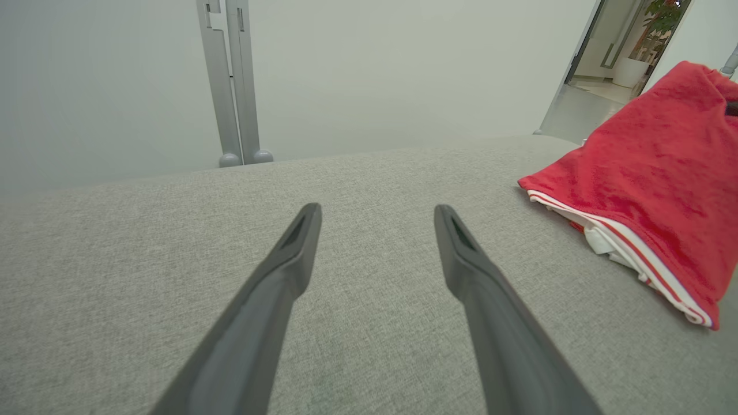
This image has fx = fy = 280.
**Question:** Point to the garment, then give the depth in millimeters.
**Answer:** (x=646, y=173), 251 millimetres

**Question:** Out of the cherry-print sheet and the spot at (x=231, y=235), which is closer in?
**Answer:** No cherry-print sheet in view, so I can't say.

